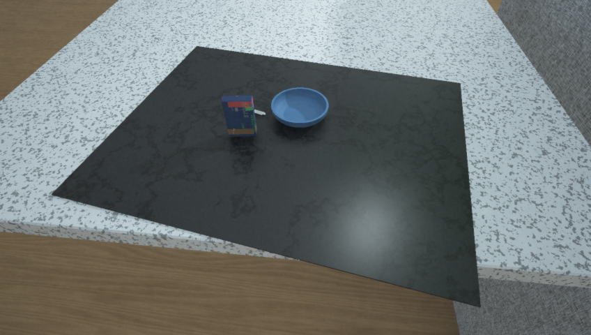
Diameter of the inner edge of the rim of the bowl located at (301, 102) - 3.0in
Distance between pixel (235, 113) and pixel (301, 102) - 4.6in
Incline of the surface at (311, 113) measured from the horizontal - 0 deg
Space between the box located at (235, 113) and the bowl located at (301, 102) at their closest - 1.1in
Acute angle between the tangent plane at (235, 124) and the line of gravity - 0 deg
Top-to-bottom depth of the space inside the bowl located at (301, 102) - 0.7in
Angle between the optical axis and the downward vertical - 42 deg
